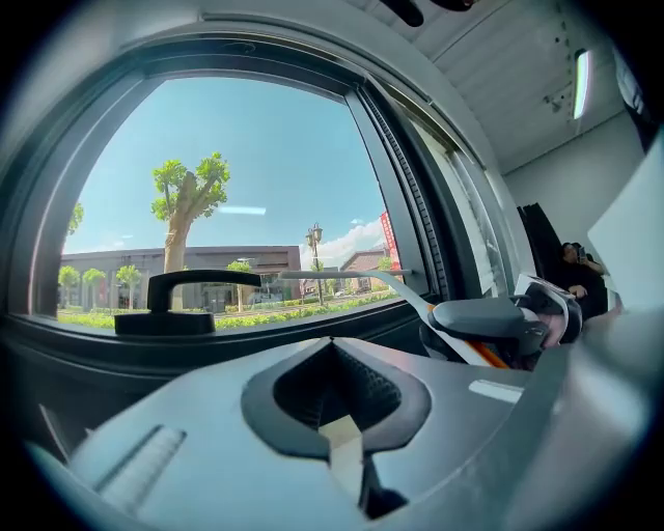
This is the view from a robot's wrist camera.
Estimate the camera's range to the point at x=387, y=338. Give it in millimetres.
161 millimetres
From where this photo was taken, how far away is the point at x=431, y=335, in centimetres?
11.0 centimetres
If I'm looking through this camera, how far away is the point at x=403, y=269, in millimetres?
288 millimetres
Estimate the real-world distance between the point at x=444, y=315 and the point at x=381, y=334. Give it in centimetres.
7.8 centimetres
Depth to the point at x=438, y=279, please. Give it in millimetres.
238 millimetres
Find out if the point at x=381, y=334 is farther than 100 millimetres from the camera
yes
